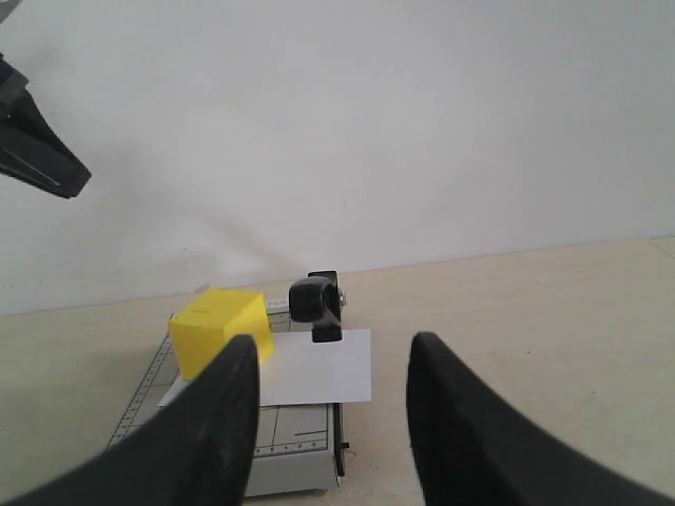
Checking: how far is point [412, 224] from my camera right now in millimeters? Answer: ~682mm.
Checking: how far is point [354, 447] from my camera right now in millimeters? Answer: ~418mm.
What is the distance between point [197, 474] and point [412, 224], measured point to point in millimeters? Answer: ~626mm.
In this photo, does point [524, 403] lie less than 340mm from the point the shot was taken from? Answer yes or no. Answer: No.
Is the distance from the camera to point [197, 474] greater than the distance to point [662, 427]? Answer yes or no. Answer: No.
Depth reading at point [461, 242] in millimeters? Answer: ~694mm.
